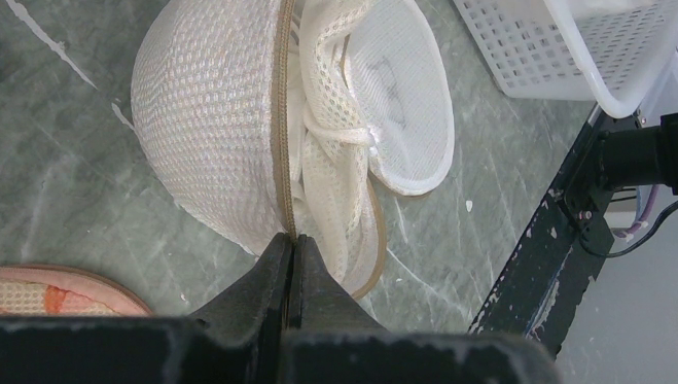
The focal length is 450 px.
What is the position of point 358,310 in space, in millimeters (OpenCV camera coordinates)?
(4, 23, 87)

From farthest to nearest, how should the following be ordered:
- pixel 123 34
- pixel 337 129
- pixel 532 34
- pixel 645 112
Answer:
pixel 645 112 > pixel 532 34 > pixel 123 34 > pixel 337 129

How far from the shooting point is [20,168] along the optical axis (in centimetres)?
21.8

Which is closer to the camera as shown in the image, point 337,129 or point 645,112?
point 337,129

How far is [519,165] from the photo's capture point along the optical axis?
449mm

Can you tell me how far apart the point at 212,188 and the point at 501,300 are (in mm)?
340

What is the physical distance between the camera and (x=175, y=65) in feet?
0.51

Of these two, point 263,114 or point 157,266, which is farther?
point 157,266

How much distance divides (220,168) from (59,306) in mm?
121

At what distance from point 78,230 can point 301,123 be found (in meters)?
0.15

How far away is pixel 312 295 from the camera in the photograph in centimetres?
9.1

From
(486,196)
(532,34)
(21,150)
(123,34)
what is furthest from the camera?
(486,196)

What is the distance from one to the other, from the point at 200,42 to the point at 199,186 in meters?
0.05

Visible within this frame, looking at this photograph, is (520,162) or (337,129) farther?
(520,162)

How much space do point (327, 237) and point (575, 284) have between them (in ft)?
1.37

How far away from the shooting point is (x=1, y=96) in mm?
216

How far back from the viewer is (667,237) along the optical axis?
61.4 cm

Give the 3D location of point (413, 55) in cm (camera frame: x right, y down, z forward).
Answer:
(5.9, -11.0, 36.0)

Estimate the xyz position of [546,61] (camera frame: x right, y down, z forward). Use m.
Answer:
(0.167, -0.105, 0.365)

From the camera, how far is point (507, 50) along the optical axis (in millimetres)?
392

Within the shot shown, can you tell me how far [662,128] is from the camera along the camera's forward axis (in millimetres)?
455

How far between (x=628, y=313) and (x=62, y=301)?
589mm

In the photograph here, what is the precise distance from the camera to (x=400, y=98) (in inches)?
13.46
